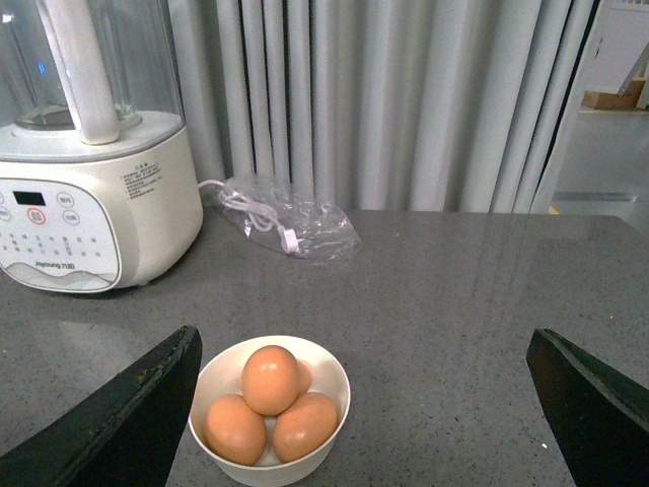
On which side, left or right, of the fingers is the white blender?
left
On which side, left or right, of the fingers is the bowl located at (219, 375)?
left
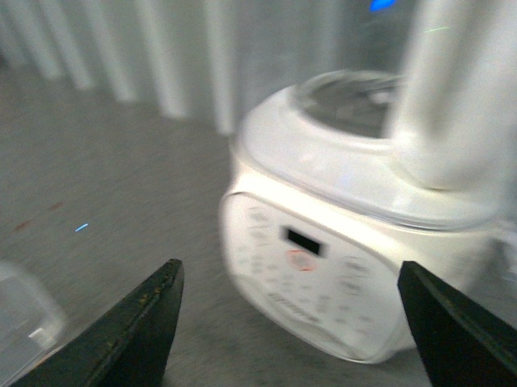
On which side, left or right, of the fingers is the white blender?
right
